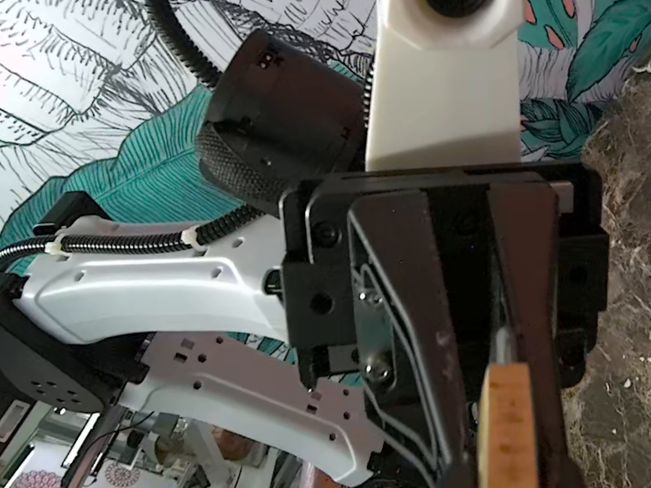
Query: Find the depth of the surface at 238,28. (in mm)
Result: 706
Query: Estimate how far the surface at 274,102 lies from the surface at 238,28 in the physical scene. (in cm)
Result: 51.1
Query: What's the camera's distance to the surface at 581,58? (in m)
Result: 0.666
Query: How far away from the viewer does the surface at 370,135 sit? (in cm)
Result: 17.4
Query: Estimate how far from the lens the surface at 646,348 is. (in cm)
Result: 42.3
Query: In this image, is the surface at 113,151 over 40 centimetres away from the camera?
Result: yes
